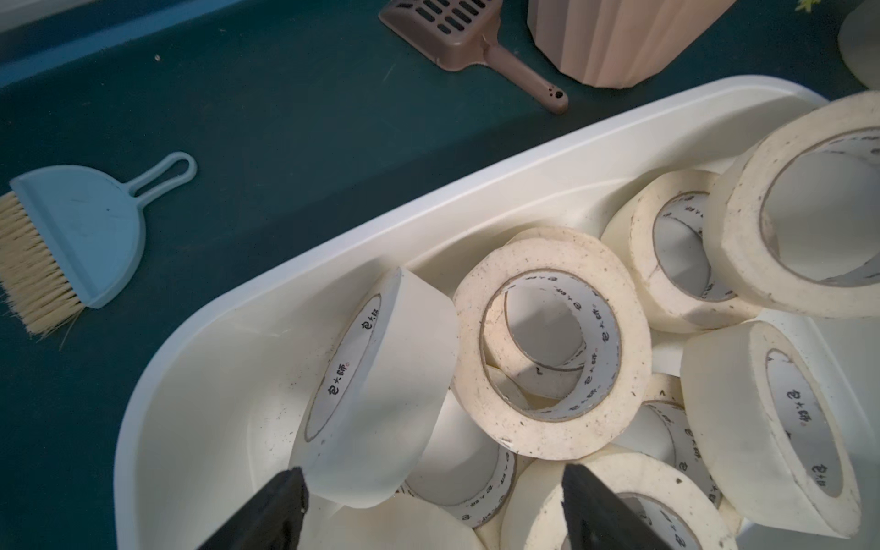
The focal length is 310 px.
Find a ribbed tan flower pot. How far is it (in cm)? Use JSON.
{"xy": [609, 42], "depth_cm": 24.5}
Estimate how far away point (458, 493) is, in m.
0.218
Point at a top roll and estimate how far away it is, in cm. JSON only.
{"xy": [768, 157], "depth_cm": 18.4}
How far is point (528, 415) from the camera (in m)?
0.161
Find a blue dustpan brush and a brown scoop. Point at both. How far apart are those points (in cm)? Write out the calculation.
Blue dustpan brush: pixel (71, 216), depth ≈ 23.6 cm
Brown scoop: pixel (450, 29), depth ≈ 26.8 cm
Difference across the image ≈ 33.3 cm
Depth difference = 26.8 − 23.6 = 3.2 cm
Straight-line distance = √(difference across the image² + depth difference²) = √(33.3² + 3.2²) = 33.5 cm
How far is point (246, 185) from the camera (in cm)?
25.5
